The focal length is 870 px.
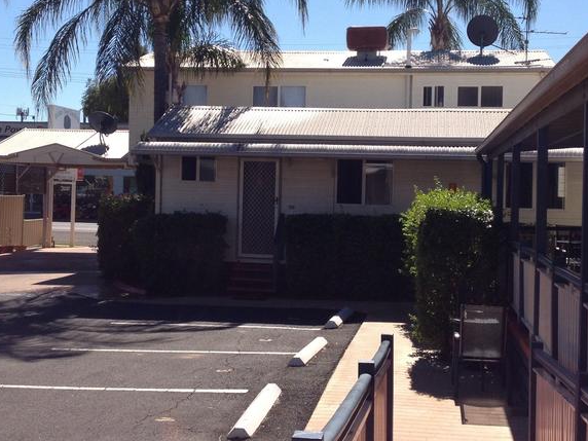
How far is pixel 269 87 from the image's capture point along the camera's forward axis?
23.8m

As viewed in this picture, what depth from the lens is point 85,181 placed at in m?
50.2

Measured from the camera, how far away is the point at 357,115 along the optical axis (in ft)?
68.7

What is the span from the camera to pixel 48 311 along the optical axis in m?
16.1

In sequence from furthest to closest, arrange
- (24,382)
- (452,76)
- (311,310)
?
1. (452,76)
2. (311,310)
3. (24,382)

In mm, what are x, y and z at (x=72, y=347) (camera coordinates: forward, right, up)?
(12740, -3215, -1843)

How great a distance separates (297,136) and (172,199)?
3247mm

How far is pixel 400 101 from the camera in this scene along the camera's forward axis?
24021mm

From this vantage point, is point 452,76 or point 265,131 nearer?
point 265,131

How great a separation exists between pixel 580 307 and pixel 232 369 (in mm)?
5913

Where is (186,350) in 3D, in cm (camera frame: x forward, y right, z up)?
(1251, -153, -184)

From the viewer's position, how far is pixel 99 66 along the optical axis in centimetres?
2063

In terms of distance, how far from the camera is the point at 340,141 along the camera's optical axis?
1889 centimetres

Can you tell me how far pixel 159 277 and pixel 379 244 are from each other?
475cm

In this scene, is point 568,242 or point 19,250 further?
point 19,250

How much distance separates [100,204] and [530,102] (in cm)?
1479

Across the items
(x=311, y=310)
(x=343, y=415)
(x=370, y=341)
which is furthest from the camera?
(x=311, y=310)

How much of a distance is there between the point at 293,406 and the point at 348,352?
10.1 feet

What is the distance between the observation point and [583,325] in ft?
19.3

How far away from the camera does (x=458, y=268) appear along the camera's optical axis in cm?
1107

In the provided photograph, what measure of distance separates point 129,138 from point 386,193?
9.21 metres

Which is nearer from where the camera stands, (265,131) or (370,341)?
(370,341)

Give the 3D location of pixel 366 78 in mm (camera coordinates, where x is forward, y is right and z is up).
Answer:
(24075, 2009, 3938)
